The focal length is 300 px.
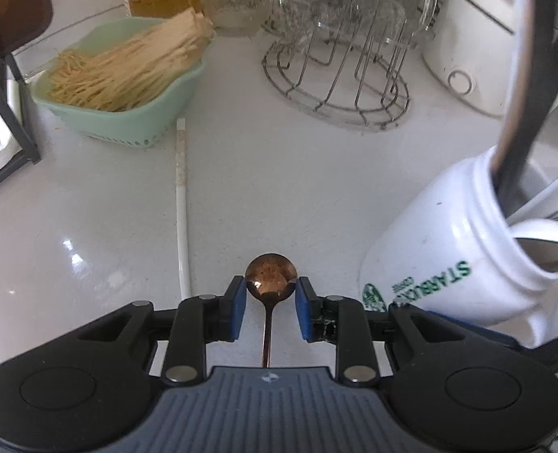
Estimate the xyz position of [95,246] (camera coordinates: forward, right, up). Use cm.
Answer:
(18.9, -13.1, -1.6)

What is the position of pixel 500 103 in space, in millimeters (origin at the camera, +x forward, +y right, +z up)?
(312, 310, 166)

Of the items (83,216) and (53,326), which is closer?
(53,326)

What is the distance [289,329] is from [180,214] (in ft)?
0.358

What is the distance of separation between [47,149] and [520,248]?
1.124ft

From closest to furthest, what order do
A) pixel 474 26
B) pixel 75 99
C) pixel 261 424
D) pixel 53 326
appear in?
pixel 261 424 → pixel 53 326 → pixel 75 99 → pixel 474 26

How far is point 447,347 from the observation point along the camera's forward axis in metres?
0.063

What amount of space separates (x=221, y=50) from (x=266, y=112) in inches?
4.64

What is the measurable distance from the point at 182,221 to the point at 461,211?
17.4cm

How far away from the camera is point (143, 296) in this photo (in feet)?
0.596

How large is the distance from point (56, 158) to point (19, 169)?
0.152 feet

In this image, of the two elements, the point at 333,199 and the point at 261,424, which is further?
the point at 333,199

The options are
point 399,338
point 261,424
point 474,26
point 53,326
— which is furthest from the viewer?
point 474,26

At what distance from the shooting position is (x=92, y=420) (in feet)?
0.137

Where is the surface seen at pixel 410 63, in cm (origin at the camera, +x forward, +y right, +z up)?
(35.5, 18.8, 22.7)

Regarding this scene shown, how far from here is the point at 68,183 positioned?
20.6cm

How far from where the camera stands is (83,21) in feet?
0.841

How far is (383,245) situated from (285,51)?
0.852 ft

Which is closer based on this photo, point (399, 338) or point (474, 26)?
point (399, 338)

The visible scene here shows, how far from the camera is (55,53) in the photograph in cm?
26.3

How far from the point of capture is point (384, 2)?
0.835ft

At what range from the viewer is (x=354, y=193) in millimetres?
240

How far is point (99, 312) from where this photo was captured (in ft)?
0.562
